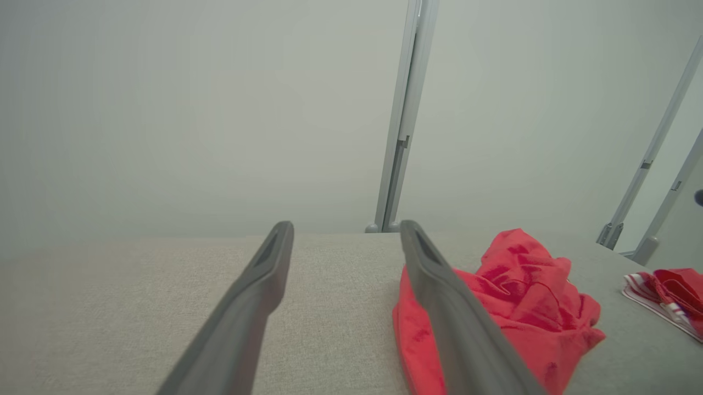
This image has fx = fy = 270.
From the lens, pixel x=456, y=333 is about 6 centimetres away.
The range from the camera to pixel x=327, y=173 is 68 centimetres.
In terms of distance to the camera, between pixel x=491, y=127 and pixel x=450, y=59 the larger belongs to pixel x=491, y=127.
